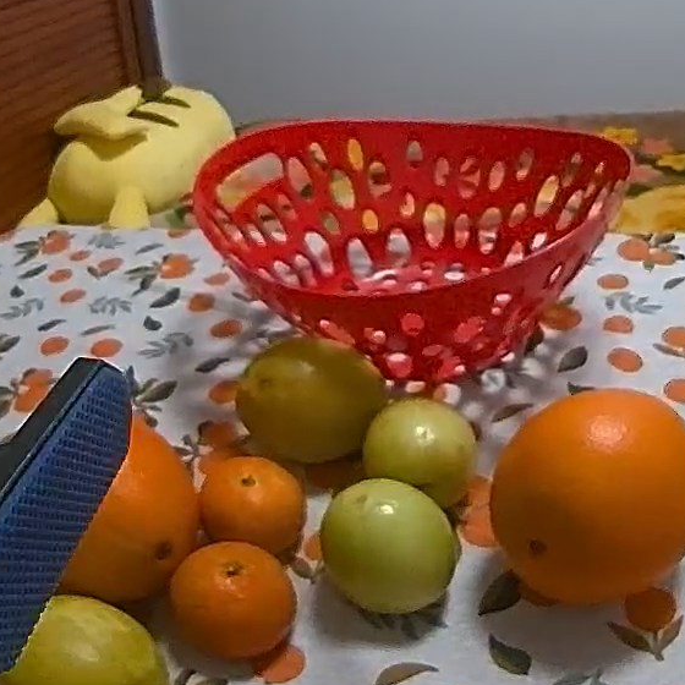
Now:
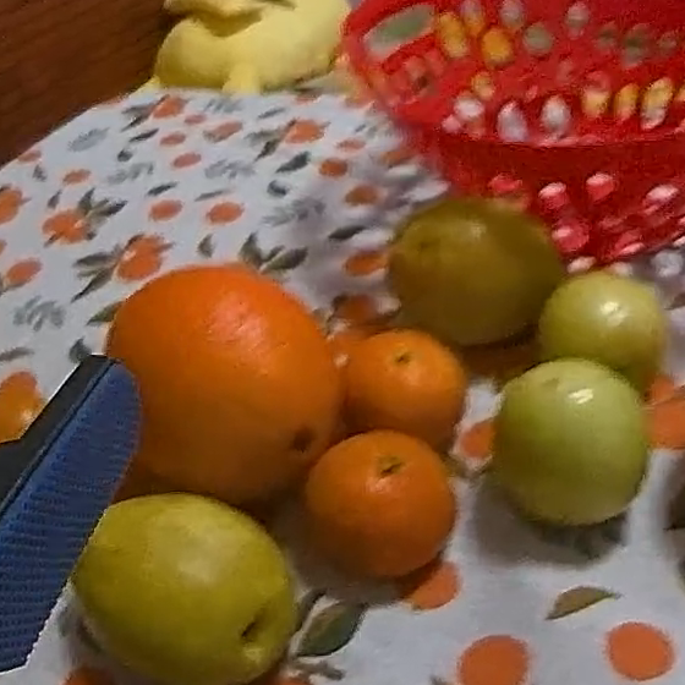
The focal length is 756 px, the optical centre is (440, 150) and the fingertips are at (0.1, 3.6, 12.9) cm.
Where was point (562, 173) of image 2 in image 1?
[376, 318]
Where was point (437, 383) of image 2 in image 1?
[277, 499]
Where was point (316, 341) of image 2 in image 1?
[175, 468]
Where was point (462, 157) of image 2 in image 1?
[297, 303]
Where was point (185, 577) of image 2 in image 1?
[72, 658]
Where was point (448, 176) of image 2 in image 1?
[288, 318]
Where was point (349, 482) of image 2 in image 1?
[202, 583]
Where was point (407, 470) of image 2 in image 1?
[248, 572]
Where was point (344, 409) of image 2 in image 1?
[201, 523]
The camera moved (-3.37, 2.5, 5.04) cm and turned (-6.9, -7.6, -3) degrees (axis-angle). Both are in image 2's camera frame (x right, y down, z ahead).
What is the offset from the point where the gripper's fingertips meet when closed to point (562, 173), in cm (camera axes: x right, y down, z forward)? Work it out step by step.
In image 1: (376, 318)
Lens distortion: small
With the camera's turn undone = (376, 318) rotated by (6.9, 7.6, 3) degrees = (471, 223)
Shift in x = 471 - 562 = -91 px
Pixels from centre = 471 - 440 = 31 px
Depth = (focal length * move right - pixels from centre * move ahead) / shift = (756 * (-3.37) - 31 * 5.04) / (-91) = (-2547.72 - 156.24) / (-91) = -2703.96 / (-91) = 29.7 cm
Right of the camera = (x - centre x) * depth / focal length = (562 - 440) * 29.7 / 756 = 4.8 cm
Down from the camera = (y - centre y) * depth / focal length = (173 - 150) * 29.7 / 756 = 0.9 cm
Offset = (right, down, depth) - fingertips = (4.8, 0.9, 29.7) - (0.1, 3.6, 12.9) = (4.7, -2.7, 16.8) cm
Would the fingertips close on that exact spot? no
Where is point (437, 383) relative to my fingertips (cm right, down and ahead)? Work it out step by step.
In image 1: (277, 499)
Lens distortion: too large to triangulate
Depth ≈ 24.9 cm
Right of the camera ≈ -0.1 cm
Down from the camera ≈ 7.9 cm
Offset = (right, down, depth) - fingertips = (-0.1, 7.9, 24.9) - (0.1, 3.6, 12.9) = (-0.2, 4.3, 12.0) cm
Would the fingertips close on that exact spot? no
